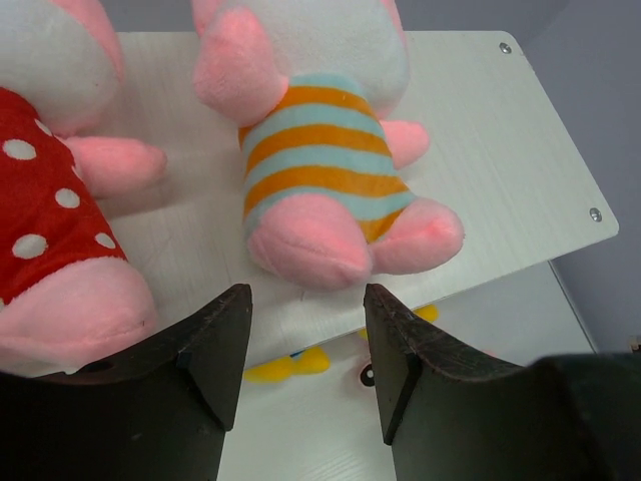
1. What is the distance between the camera and the red polka-dot outfit at [54, 227]?
12.2 centimetres
2. how far away is the polka-dot doll at [76, 305] from the camera in this shot
11.2 centimetres
3. Do I correct left or right to get aligned with the polka-dot doll at [76, 305]?
Left
4. What lateral offset separates the red polka-dot outfit at [54, 227] from the gripper's fingertips?
7.9 centimetres left
